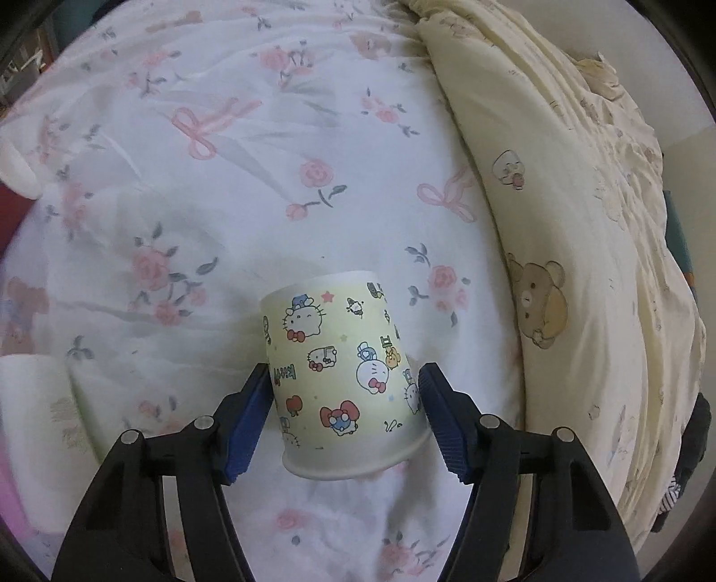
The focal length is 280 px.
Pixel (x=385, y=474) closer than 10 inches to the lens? Yes
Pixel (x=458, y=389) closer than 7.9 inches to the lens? Yes
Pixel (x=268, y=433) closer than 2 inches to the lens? No
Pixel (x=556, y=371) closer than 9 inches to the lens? Yes
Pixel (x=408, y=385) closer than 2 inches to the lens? No
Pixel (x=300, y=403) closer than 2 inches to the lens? No
